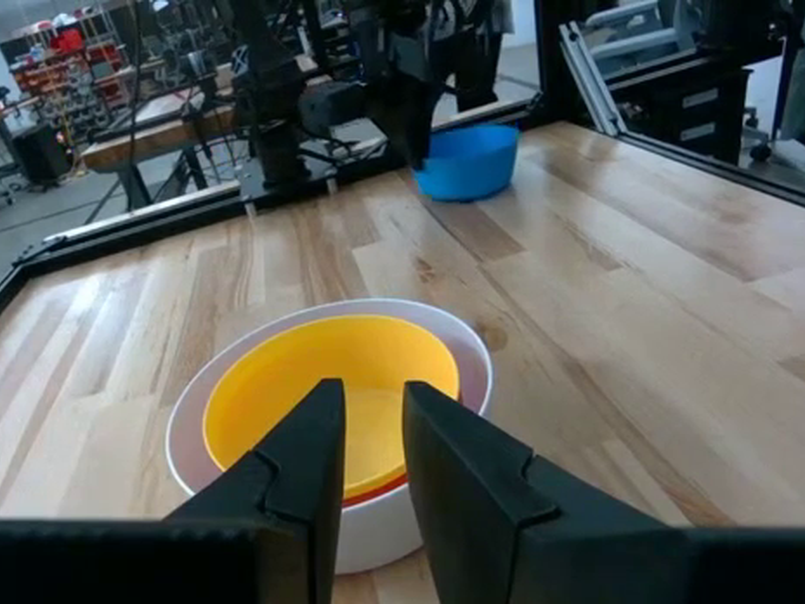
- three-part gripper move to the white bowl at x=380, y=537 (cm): 1.2 right, 10.6 down, 8.8 forward
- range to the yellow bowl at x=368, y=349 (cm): 30.6
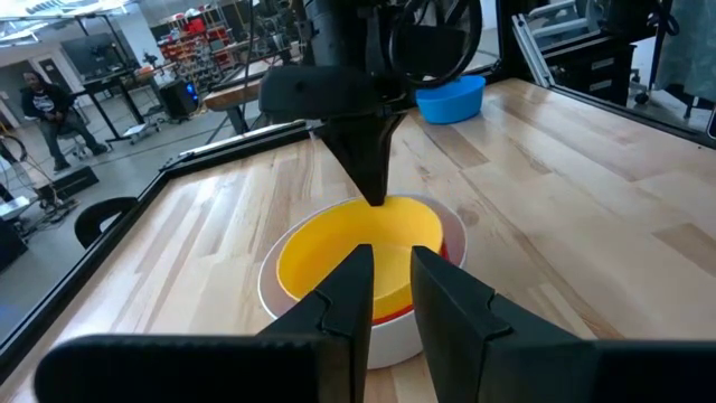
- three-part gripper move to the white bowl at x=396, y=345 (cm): 1.2 right, 10.5 down, 8.8 forward
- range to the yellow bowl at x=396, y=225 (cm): 29.5
